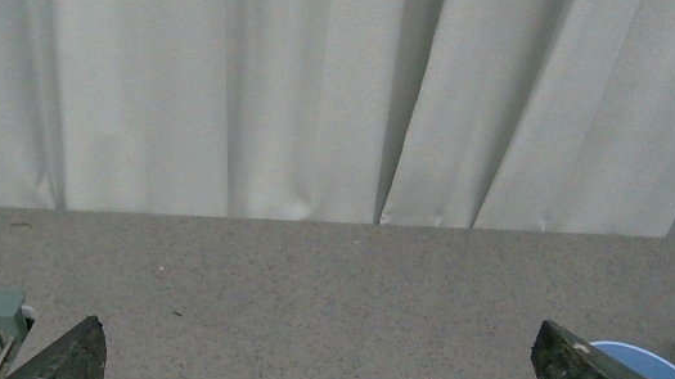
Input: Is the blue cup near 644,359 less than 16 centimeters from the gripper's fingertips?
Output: No
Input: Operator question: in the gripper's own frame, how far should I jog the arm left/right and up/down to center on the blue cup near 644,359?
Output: Right by 24.7 centimeters / down by 17.2 centimeters
